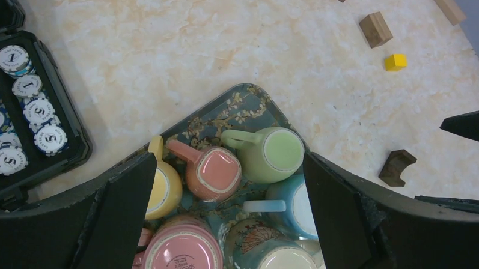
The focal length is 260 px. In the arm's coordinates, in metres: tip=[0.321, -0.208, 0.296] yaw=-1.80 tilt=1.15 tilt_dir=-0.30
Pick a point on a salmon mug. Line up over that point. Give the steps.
Salmon mug: pixel (214, 169)
Going straight down, the gripper lands at: (207, 179)
Error right in the image ≈ 0.008 m
Error up in the image ≈ 0.012 m
Image right, in the arm's axes = (cos(yaw), sin(yaw)) = (cos(-1.80), sin(-1.80)) = (-0.227, -0.974)
Image up, in the arm's axes = (-sin(yaw), cos(yaw)) = (0.974, -0.227)
Move = error right × image right + error up × image up = 0.008 × (-0.227, -0.974) + 0.012 × (0.974, -0.227) = (0.010, -0.011) m
Target = tip + move = (0.321, -0.208) + (0.010, -0.011) = (0.331, -0.219) m
Distance to move = √(0.010² + (-0.011)²) = 0.015 m
Already lined up (within 0.02 m)? 0.015 < 0.02, so yes
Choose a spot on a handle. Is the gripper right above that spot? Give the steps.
Handle: pixel (264, 205)
Going straight down, the gripper lands at: (207, 179)
Error right in the image ≈ 0.081 m
Error up in the image ≈ -0.030 m
Image right, in the arm's axes = (cos(yaw), sin(yaw)) = (cos(-1.80), sin(-1.80)) = (-0.227, -0.974)
Image up, in the arm's axes = (-sin(yaw), cos(yaw)) = (0.974, -0.227)
Move = error right × image right + error up × image up = 0.081 × (-0.227, -0.974) + (-0.030) × (0.974, -0.227) = (-0.048, -0.072) m
Target = tip + move = (0.321, -0.208) + (-0.048, -0.072) = (0.273, -0.280) m
Distance to move = √((-0.048)² + (-0.072)²) = 0.087 m
Lined up (within 0.02 m)? 0.087 ≥ 0.02, so no
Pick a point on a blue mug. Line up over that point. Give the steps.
Blue mug: pixel (286, 206)
Going straight down, the gripper lands at: (207, 179)
Error right in the image ≈ 0.107 m
Error up in the image ≈ -0.032 m
Image right, in the arm's axes = (cos(yaw), sin(yaw)) = (cos(-1.80), sin(-1.80)) = (-0.227, -0.974)
Image up, in the arm's axes = (-sin(yaw), cos(yaw)) = (0.974, -0.227)
Move = error right × image right + error up × image up = 0.107 × (-0.227, -0.974) + (-0.032) × (0.974, -0.227) = (-0.055, -0.097) m
Target = tip + move = (0.321, -0.208) + (-0.055, -0.097) = (0.266, -0.305) m
Distance to move = √((-0.055)² + (-0.097)²) = 0.112 m
Already lined up (within 0.02 m)? 0.112 ≥ 0.02, so no
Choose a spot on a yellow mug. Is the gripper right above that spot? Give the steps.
Yellow mug: pixel (166, 191)
Going straight down, the gripper lands at: (207, 179)
Error right in the image ≈ -0.046 m
Error up in the image ≈ -0.014 m
Image right, in the arm's axes = (cos(yaw), sin(yaw)) = (cos(-1.80), sin(-1.80)) = (-0.227, -0.974)
Image up, in the arm's axes = (-sin(yaw), cos(yaw)) = (0.974, -0.227)
Move = error right × image right + error up × image up = -0.046 × (-0.227, -0.974) + (-0.014) × (0.974, -0.227) = (-0.003, 0.048) m
Target = tip + move = (0.321, -0.208) + (-0.003, 0.048) = (0.318, -0.160) m
Distance to move = √((-0.003)² + 0.048²) = 0.048 m
Lined up (within 0.02 m)? 0.048 ≥ 0.02, so no
